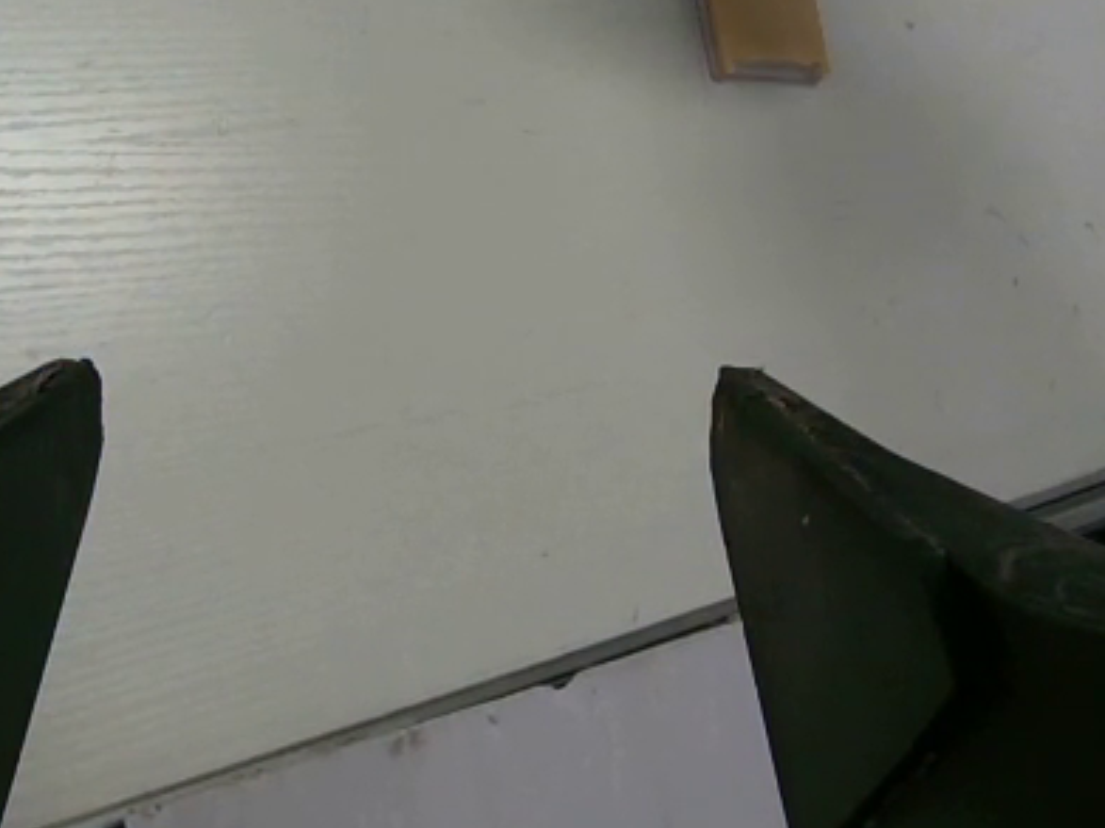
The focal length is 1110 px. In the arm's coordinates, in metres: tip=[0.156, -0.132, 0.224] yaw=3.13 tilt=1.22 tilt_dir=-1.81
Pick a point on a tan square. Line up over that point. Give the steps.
Tan square: pixel (758, 4)
Where the gripper would land: (51, 485)
Gap right in the picture ≈ 0.287 m
Gap up in the picture ≈ 0.226 m
Picture right, in the arm's axes = (cos(yaw), sin(yaw)) = (cos(3.13), sin(3.13)) = (-1.000, 0.012)
Picture up, in the arm's axes = (-sin(yaw), cos(yaw)) = (-0.012, -1.000)
Move = gap right · picture right + gap up · picture up = 0.287 · (-1.000, 0.012) + 0.226 · (-0.012, -1.000) = (-0.290, -0.223) m
Goal = tip + move = (0.156, -0.132) + (-0.290, -0.223) = (-0.134, -0.355) m
Distance to move = √((-0.290)² + (-0.223)²) = 0.366 m
Already lined up (within 0.02 m)? 0.366 ≥ 0.02, so no
